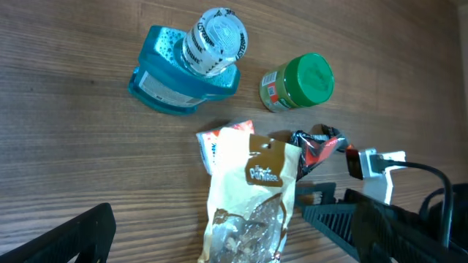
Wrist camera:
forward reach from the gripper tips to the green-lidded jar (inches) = 8.4
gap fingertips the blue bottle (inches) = 4.0
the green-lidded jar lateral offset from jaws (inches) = 3.0 right
